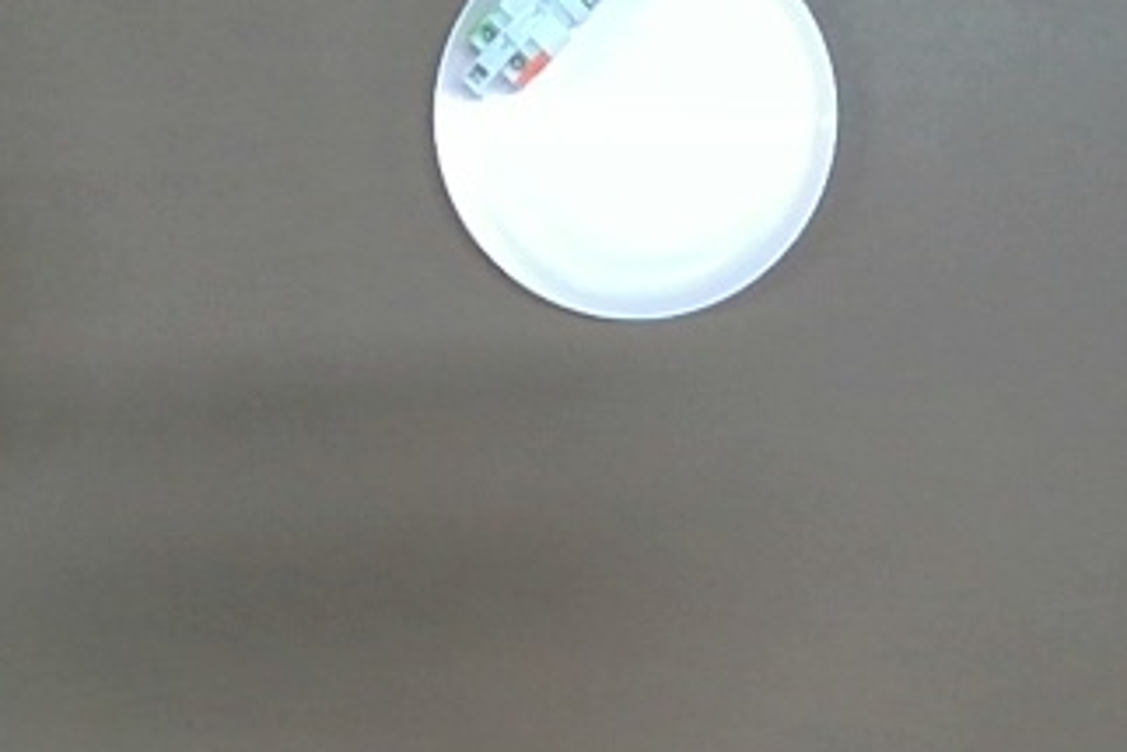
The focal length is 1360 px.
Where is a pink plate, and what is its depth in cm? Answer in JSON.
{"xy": [687, 208], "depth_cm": 64.0}
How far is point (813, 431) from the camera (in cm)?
65.8
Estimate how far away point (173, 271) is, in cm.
65.2
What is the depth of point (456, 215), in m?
0.646
